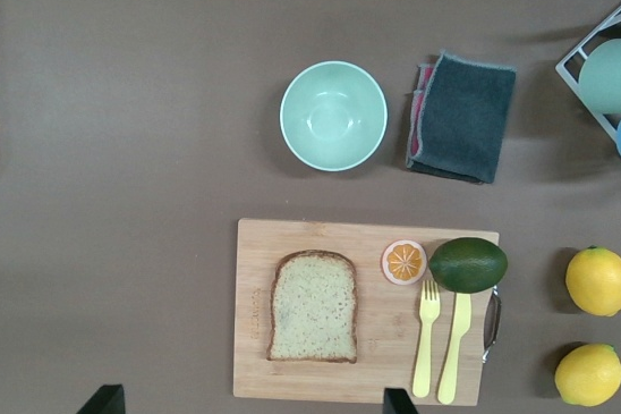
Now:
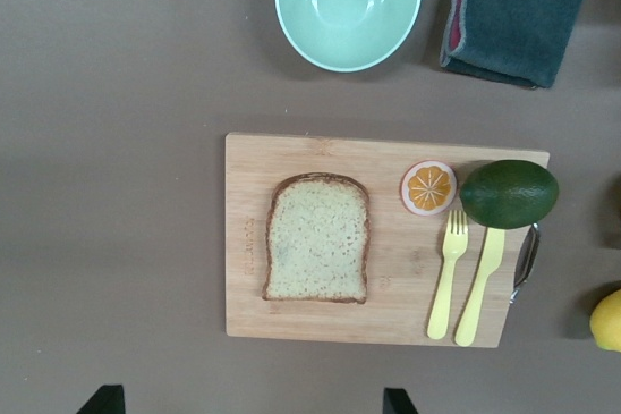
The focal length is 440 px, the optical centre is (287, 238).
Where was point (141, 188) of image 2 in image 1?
[166, 263]
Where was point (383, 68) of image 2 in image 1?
[362, 169]
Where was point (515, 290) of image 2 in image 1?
[485, 351]
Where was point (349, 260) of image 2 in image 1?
[341, 323]
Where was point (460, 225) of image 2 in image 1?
[433, 292]
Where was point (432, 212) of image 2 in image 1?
[408, 282]
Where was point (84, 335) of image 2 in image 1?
hidden
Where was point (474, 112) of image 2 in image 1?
[436, 202]
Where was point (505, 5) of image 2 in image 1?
[450, 124]
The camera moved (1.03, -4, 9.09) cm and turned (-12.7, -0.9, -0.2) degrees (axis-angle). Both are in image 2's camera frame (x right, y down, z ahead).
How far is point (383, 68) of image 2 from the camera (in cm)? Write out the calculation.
Same point in image 1: (362, 169)
Lens distortion: small
Corrected for the turn = (362, 169) rotated by (12.7, 0.9, 0.2) degrees = (375, 64)
Disparity in x = 375 - 383 = -8 px, too small to triangulate
Estimated depth ≈ 42.5 cm
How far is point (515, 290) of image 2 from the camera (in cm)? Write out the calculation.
Same point in image 1: (485, 351)
Lens distortion: small
Corrected for the turn = (485, 351) rotated by (12.7, 0.9, 0.2) degrees = (487, 252)
Disparity in y = 252 - 290 = -38 px
Pixels from centre = 252 - 238 = 14 px
Depth = (focal length · move down - pixels from centre · move ahead) / disparity = (440 · (-4) - 14 · 9.09) / (-38) = (-1760 - 127.26) / (-38) = -1887.26 / (-38) = 49.7 cm
